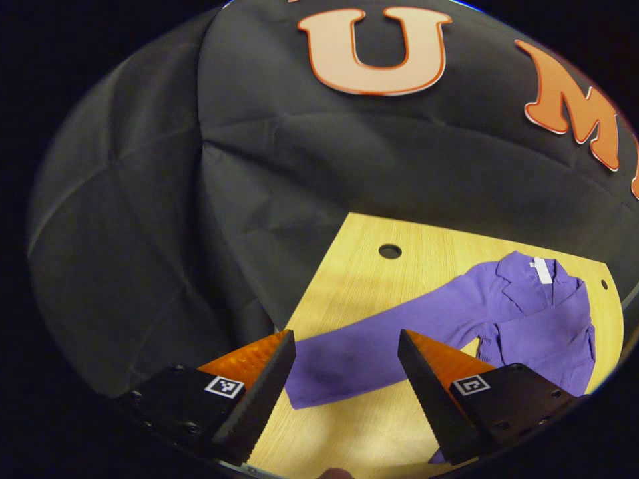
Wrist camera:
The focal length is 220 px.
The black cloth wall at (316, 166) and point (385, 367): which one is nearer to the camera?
Point (385, 367)
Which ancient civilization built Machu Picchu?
The Inca
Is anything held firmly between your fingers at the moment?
No, nothing is clearly gripped, though a purple sleeve lies between and beneath my fingers.
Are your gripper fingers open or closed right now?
They are open.
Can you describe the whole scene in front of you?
A purple garment with a collar and a white tag lies on a light wooden table, with one sleeve stretched out to the left. Black fabric hangs behind and beside the table, with large orange-edged letters on it. My two gripper fingers, with orange and black parts, are at the bottom of the view.
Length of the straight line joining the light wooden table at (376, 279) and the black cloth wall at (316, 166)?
37.3 centimetres
